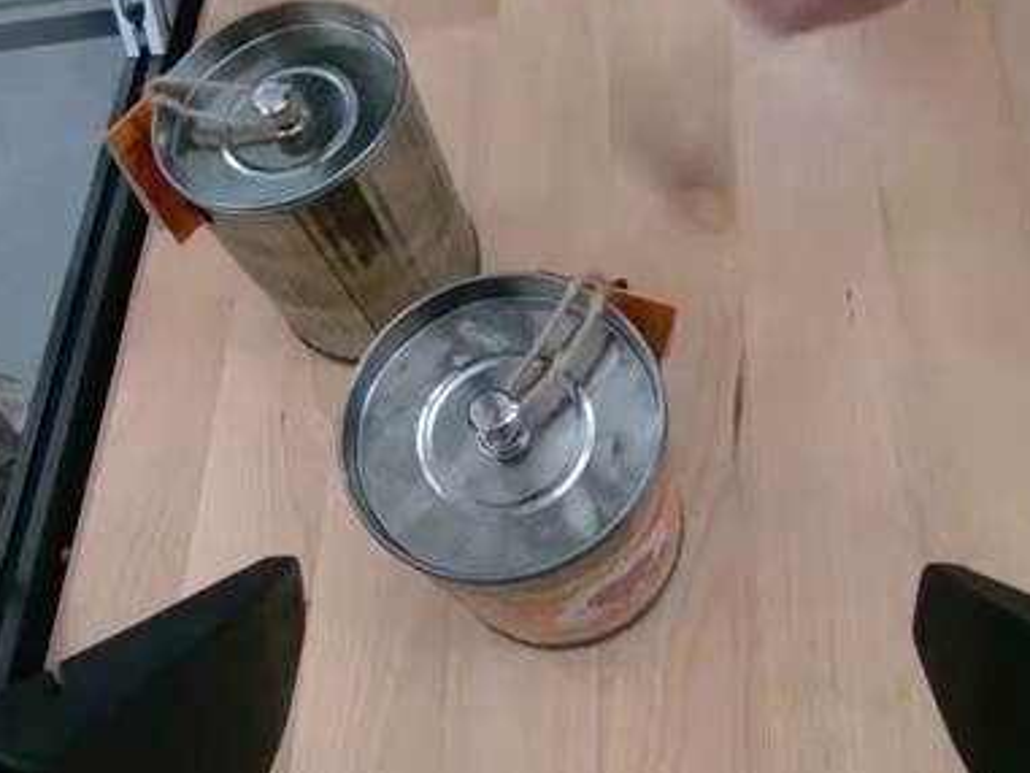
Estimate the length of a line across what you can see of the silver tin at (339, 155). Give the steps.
Actual size ≈ 6.7 cm
Endpoints: (223, 240), (418, 99)
Size in the image = sqrt((418 - 223)^2 + (240 - 99)^2) = 241 px
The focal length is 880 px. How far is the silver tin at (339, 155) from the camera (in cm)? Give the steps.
Distance = focal length * actual size / size in the image = 880 * 6.7 / 241 = 24.5 cm
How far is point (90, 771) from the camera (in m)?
0.065
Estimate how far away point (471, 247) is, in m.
0.309
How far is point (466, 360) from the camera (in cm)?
20.4
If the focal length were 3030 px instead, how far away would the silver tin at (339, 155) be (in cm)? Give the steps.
Distance = focal length * actual size / size in the image = 3030 * 6.7 / 241 = 84.2 cm
